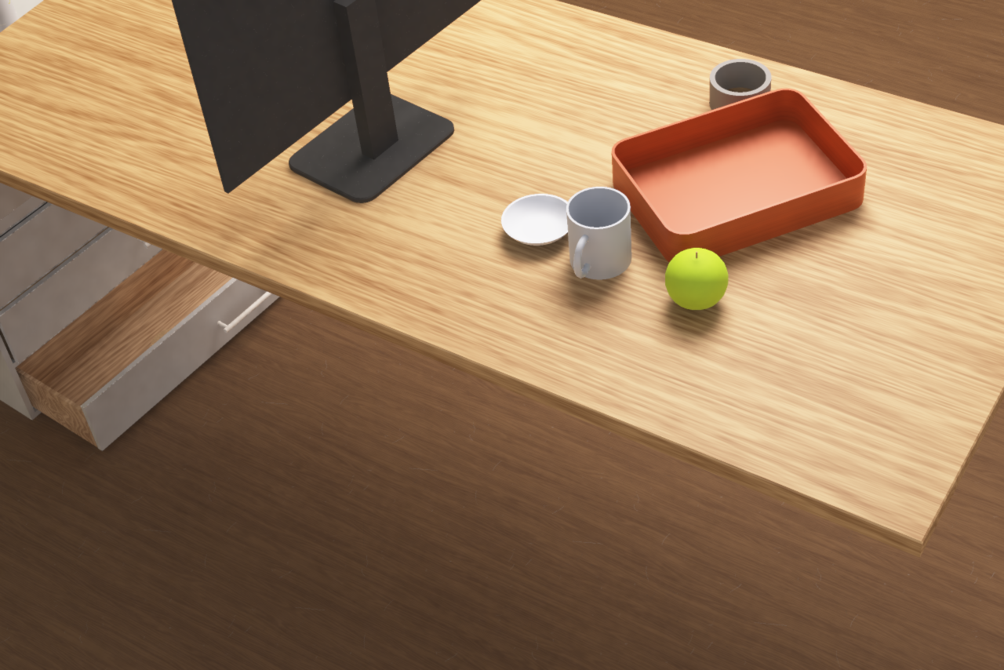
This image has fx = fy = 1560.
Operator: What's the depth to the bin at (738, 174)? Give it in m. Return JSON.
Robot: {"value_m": 2.25}
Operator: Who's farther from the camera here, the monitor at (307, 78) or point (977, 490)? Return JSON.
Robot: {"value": "point (977, 490)"}
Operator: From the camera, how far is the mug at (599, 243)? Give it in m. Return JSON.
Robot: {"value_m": 2.08}
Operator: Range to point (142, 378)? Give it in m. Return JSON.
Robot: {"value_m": 3.15}
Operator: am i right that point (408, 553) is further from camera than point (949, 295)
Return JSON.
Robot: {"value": true}
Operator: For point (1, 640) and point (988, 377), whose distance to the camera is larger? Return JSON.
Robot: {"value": "point (1, 640)"}
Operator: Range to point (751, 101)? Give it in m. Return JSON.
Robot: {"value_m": 2.28}
